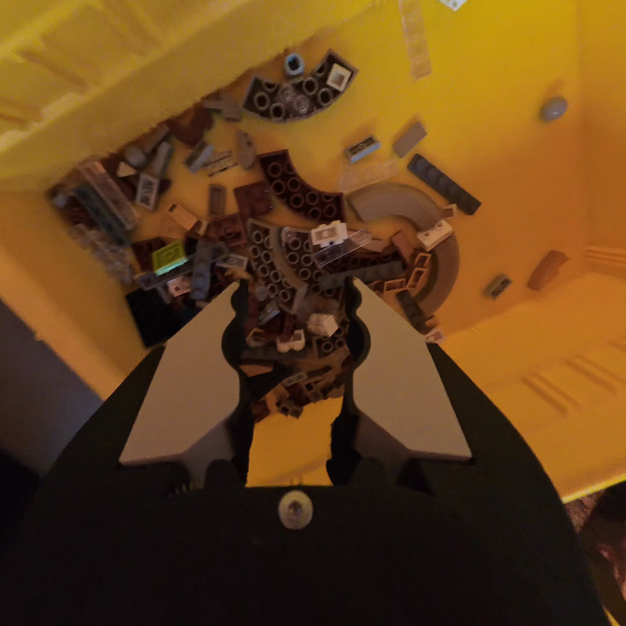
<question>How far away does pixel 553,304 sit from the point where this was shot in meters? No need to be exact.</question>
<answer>About 0.19 m</answer>
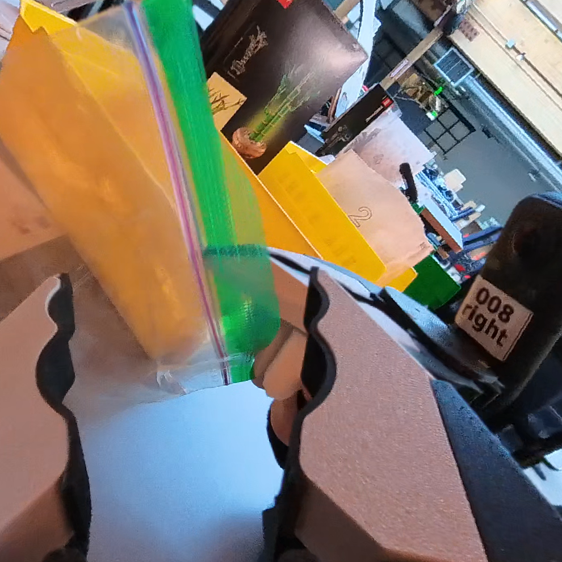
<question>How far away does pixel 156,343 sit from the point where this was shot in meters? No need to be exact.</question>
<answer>About 0.16 m</answer>
